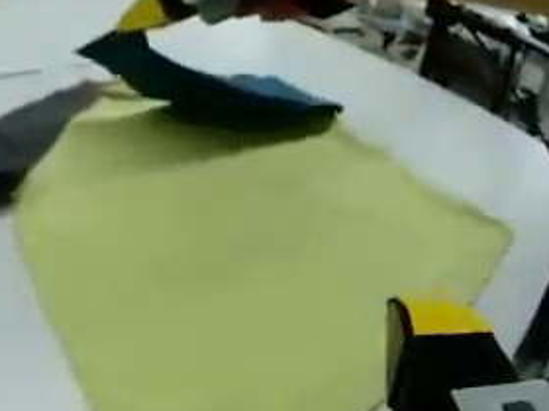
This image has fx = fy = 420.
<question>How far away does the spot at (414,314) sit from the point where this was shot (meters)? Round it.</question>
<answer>Around 0.11 meters.</answer>
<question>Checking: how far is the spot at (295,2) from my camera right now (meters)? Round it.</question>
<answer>I'd estimate 0.29 meters.</answer>
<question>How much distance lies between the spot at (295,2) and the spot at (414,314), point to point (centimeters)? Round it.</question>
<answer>Approximately 26 centimeters.</answer>
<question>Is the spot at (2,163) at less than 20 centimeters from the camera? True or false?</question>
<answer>false</answer>
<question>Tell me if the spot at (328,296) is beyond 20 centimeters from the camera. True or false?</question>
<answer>true</answer>
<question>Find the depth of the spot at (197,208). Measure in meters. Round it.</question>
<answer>It's roughly 0.31 meters from the lens.</answer>
